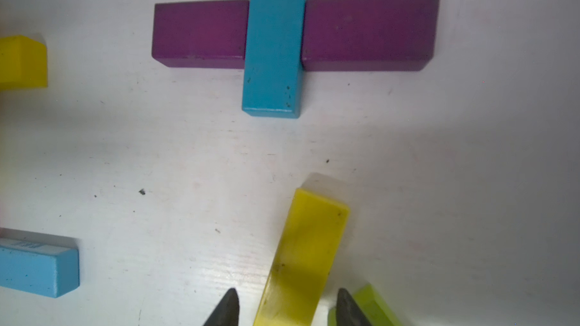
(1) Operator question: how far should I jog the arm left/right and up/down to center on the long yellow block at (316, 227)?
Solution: Right 1.6 centimeters, up 1.8 centimeters
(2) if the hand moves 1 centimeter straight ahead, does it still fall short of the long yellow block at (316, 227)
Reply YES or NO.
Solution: YES
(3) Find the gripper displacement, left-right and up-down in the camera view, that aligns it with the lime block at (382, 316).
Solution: Right 4.7 centimeters, down 1.2 centimeters
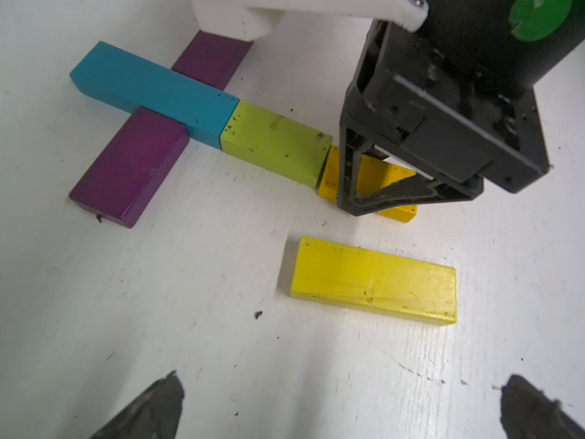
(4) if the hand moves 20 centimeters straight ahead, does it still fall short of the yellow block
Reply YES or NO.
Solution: NO
